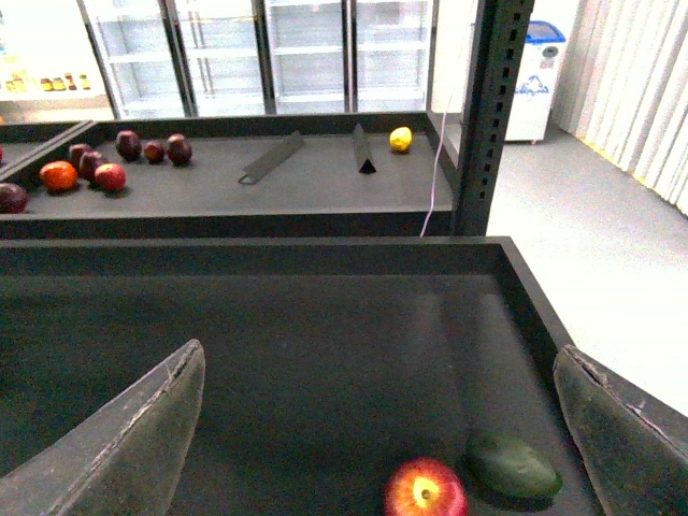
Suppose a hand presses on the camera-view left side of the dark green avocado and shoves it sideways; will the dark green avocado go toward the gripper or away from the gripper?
Away from the gripper
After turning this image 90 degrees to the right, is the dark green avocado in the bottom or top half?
Bottom
